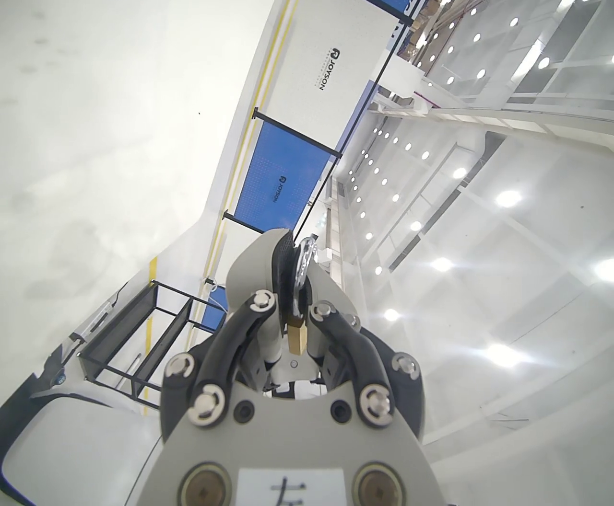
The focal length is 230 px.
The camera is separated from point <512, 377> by 614.0cm.
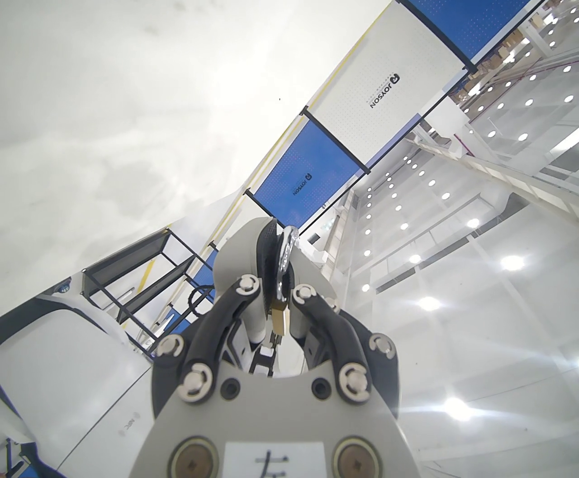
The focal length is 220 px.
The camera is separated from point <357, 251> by 1126.4cm.
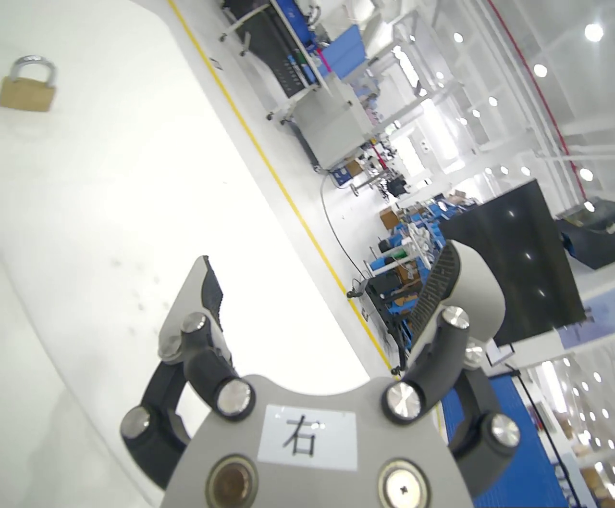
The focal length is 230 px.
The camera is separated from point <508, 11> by 380.8cm.
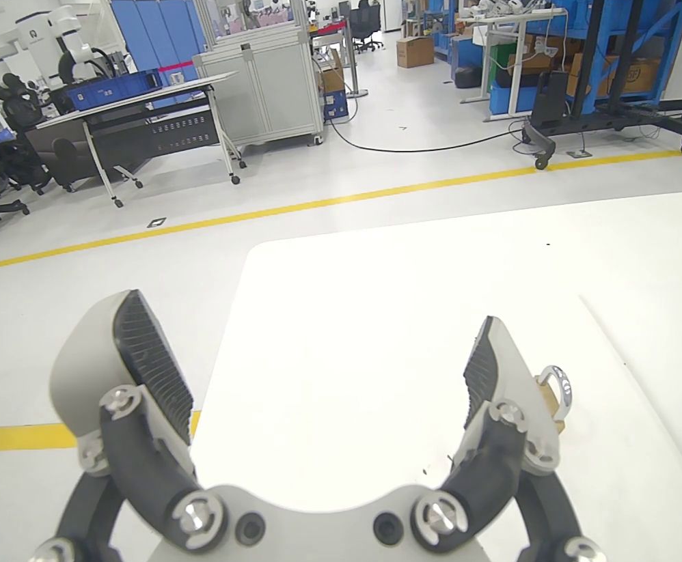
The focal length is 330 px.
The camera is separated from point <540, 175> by 214.1cm.
